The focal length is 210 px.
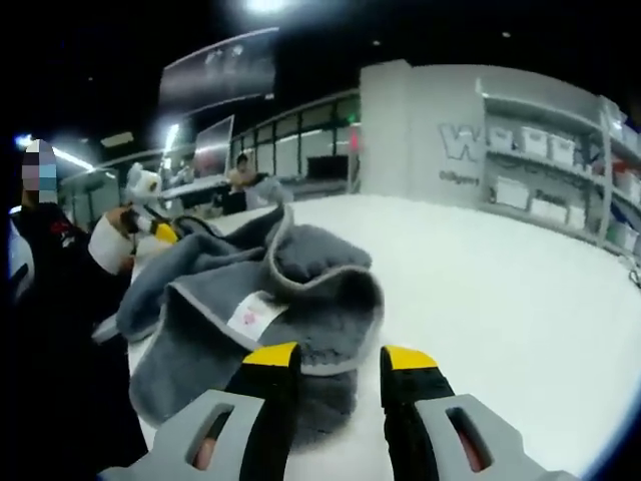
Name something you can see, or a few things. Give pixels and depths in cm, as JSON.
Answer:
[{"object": "table", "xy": [501, 301], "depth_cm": 19.8}, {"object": "white label", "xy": [255, 316], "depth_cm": 14.7}, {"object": "towel", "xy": [321, 291], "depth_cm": 14.9}]

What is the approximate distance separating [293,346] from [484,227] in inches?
26.00

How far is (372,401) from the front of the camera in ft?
0.360

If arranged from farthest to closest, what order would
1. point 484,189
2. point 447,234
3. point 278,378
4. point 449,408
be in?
point 484,189 → point 447,234 → point 278,378 → point 449,408

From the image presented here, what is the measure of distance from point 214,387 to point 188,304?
0.079m

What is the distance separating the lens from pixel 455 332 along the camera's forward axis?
16.6 cm

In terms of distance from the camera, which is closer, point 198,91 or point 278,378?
point 278,378

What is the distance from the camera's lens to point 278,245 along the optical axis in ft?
0.532

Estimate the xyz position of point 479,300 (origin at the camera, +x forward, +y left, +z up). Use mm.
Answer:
(207, -173, -60)

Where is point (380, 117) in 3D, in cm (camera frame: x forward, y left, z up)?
(242.4, -60.5, 178.3)

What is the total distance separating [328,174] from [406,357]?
3.813 meters

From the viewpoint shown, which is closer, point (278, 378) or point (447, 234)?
point (278, 378)

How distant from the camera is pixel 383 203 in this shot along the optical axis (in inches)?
34.34

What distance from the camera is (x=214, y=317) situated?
13.5cm

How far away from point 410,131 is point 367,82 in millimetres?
1021

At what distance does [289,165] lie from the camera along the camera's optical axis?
481.7 centimetres

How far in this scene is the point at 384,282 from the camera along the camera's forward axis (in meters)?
0.261

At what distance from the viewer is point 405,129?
228.3cm
